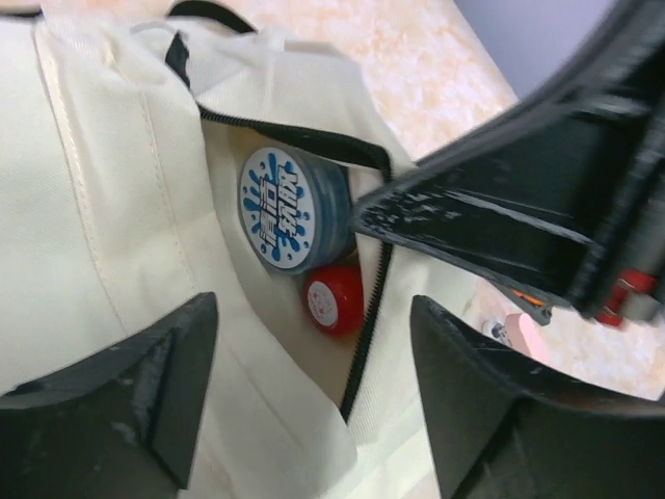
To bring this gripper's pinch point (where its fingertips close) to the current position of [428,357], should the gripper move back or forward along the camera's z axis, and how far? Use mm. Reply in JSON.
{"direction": "back", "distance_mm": 29}

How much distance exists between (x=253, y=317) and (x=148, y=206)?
0.07 m

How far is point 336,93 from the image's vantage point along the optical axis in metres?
0.18

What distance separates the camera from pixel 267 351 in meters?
0.19

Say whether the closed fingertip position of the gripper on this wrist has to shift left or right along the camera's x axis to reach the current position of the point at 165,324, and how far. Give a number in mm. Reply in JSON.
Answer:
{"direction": "left", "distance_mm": 35}

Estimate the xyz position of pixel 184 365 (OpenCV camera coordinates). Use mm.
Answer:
(-36, 28, 107)

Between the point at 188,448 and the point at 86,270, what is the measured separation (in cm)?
10.0

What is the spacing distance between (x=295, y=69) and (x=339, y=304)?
0.340ft

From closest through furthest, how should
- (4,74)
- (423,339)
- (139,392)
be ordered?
(139,392) → (423,339) → (4,74)

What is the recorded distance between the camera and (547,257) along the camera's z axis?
0.498 ft

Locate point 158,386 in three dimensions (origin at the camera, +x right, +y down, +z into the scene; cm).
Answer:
(-3.6, 2.8, 9.0)

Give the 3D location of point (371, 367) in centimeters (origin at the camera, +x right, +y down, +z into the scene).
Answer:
(1.4, 4.4, 16.7)

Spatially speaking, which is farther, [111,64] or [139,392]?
[111,64]

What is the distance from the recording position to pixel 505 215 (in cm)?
15.3

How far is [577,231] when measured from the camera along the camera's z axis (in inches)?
5.76

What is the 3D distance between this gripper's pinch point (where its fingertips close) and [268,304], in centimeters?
7.2

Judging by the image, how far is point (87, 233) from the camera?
17.8 centimetres

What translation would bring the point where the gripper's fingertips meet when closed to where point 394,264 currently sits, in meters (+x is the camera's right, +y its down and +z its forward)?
(0.030, -0.014, 0.021)

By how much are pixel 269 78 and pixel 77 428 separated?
16.7cm

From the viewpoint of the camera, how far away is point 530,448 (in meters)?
0.06

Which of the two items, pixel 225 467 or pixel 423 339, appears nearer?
pixel 423 339

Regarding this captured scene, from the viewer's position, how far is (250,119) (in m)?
0.18

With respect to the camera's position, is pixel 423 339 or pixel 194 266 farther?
pixel 194 266

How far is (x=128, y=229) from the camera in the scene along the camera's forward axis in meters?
0.19

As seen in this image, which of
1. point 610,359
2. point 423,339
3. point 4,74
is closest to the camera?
point 423,339

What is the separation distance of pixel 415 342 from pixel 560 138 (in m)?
0.08

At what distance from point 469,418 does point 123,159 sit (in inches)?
6.31
